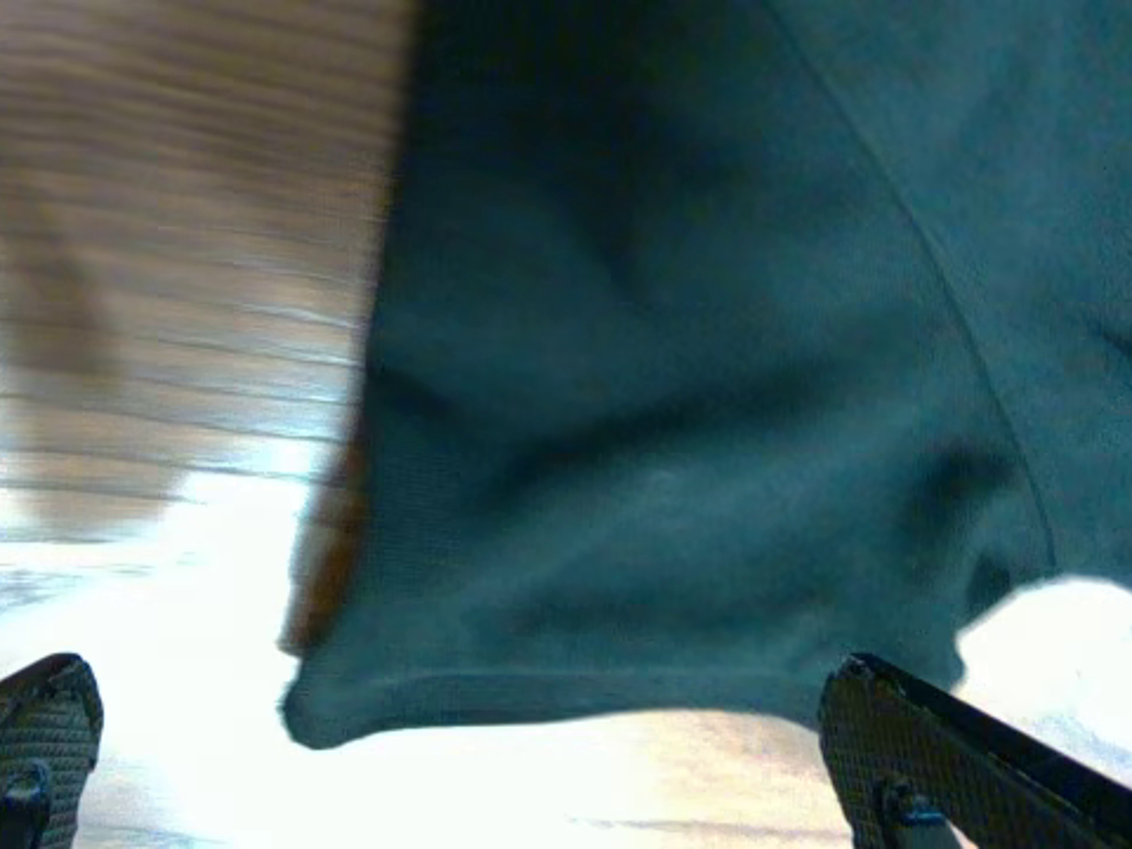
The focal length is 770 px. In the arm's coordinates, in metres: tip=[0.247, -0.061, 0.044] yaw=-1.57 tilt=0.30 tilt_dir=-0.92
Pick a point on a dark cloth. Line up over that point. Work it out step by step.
Dark cloth: pixel (793, 376)
Spot straight below the gripper: (391, 525)
Offset right in the picture ≈ 0.084 m
Offset up in the picture ≈ 0.026 m
Picture right, in the arm's axes = (cos(yaw), sin(yaw)) = (cos(-1.57), sin(-1.57)) = (0.001, -1.000)
Picture up, in the arm's axes = (-sin(yaw), cos(yaw)) = (1.000, 0.001)
Move = offset right × picture right + offset up × picture up = 0.084 × (0.001, -1.000) + 0.026 × (1.000, 0.001) = (0.026, -0.084) m
Goal = tip + move = (0.247, -0.061) + (0.026, -0.084) = (0.273, -0.145) m
Length of the move = √(0.026² + (-0.084)²) = 0.088 m
Lined up to begin with (within 0.02 m)? 0.088 ≥ 0.02, so no
